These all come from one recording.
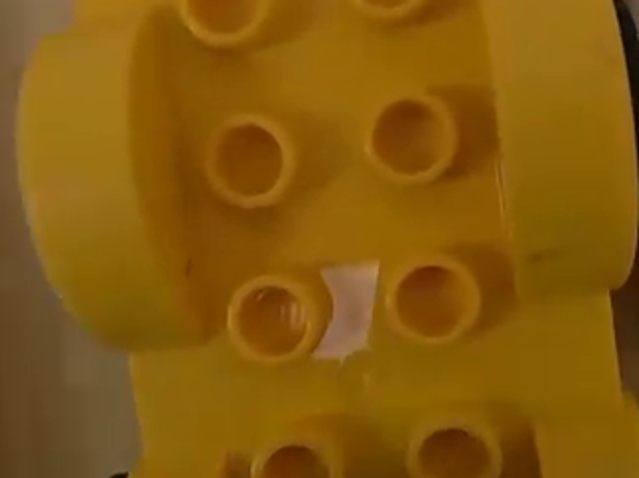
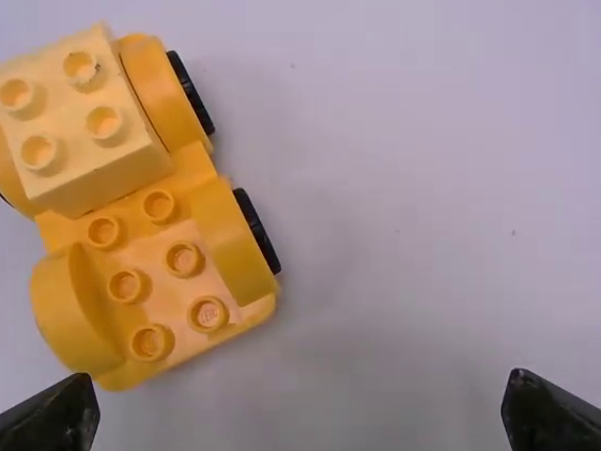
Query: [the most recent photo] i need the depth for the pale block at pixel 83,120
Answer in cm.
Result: around 9.7 centimeters
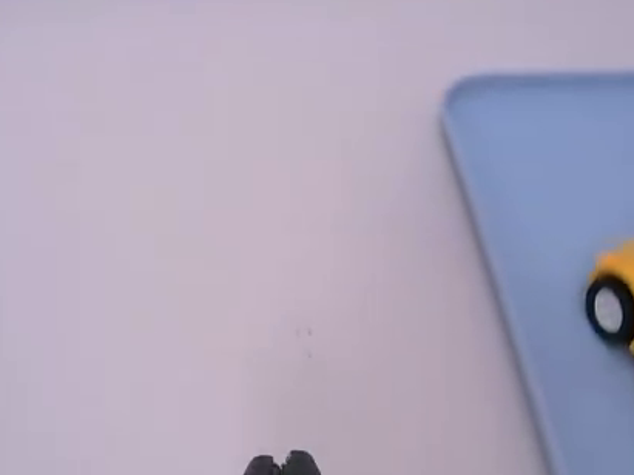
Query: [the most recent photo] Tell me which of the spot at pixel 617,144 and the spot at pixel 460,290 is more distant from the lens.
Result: the spot at pixel 617,144
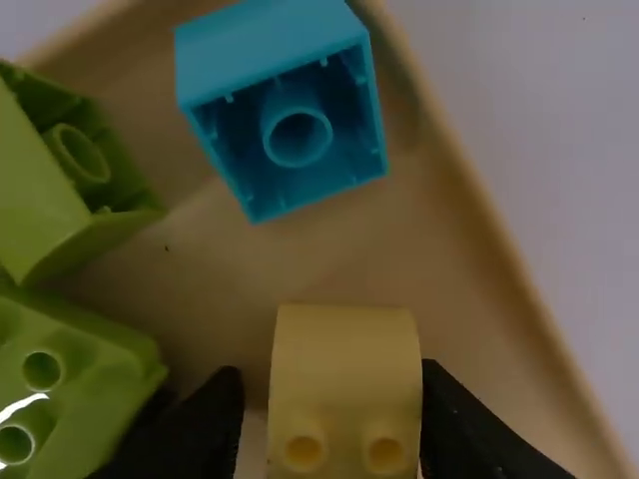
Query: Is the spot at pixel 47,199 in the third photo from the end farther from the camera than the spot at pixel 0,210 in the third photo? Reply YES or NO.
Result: NO
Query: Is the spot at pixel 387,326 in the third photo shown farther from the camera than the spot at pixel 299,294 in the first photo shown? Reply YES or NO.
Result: YES
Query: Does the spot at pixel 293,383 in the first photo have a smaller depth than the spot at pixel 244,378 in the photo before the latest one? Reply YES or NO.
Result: YES
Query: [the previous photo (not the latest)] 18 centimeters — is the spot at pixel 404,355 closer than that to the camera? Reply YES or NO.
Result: NO
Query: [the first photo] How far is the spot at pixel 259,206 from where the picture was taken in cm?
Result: around 7.5 centimeters
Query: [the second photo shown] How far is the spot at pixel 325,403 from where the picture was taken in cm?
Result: around 12.0 centimeters
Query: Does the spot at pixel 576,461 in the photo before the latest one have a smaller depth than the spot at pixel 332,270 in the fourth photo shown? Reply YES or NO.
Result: NO
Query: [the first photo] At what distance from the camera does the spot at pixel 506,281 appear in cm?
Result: around 7.2 centimeters
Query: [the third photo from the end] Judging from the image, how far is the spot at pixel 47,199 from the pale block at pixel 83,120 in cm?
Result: around 2.1 centimeters
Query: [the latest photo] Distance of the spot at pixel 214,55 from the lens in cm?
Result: around 7.0 centimeters
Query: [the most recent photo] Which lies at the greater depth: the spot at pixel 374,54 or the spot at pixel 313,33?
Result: the spot at pixel 374,54
